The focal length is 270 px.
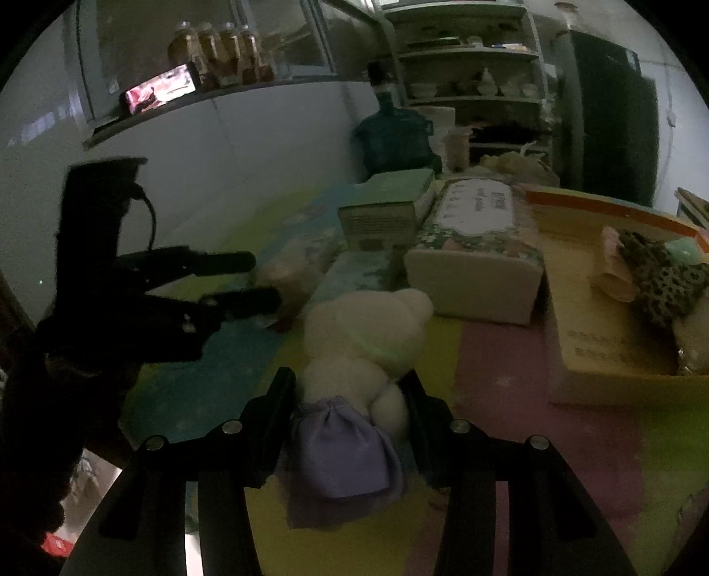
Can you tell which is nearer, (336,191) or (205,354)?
(205,354)

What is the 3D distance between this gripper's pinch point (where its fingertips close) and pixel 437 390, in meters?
0.052

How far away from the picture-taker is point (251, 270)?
8.80 inches

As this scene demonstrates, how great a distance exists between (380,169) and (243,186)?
0.615m

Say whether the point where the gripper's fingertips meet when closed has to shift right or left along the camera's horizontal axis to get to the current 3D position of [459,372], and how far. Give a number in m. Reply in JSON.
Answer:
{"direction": "right", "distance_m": 0.063}

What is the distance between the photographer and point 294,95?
1.793 ft

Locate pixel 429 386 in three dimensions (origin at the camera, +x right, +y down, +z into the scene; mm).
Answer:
(46, 48, 146)

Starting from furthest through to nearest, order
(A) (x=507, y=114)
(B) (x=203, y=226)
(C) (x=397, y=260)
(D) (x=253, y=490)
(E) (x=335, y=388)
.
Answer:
(A) (x=507, y=114), (B) (x=203, y=226), (C) (x=397, y=260), (D) (x=253, y=490), (E) (x=335, y=388)

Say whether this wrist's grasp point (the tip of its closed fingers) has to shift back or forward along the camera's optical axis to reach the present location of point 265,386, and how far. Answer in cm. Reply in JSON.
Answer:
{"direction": "forward", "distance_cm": 4.7}

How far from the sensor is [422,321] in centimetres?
10.7

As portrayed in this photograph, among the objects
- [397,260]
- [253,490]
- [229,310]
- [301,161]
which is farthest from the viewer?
[301,161]

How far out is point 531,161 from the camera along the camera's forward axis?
78.1 centimetres

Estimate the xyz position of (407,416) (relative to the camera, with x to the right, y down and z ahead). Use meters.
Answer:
(0.021, 0.041, 0.090)

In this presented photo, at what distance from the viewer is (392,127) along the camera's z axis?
0.792m

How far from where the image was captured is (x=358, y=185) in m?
0.447

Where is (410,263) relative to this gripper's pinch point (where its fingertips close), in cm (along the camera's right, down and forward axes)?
(3.6, -6.0, 3.4)

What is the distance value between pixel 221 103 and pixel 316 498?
1.883ft

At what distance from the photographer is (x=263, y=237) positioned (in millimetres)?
382

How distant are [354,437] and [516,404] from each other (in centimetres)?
9.8

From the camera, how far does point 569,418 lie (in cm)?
9.9

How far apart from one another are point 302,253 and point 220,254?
77 millimetres

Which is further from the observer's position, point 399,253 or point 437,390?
point 399,253

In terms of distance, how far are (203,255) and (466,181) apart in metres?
0.235

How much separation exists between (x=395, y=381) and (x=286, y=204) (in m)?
0.455

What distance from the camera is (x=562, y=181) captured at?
54.67 inches

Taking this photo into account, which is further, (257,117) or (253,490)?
(257,117)

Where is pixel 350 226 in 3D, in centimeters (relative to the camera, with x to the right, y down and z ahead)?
(0.2, -6.1, 21.5)
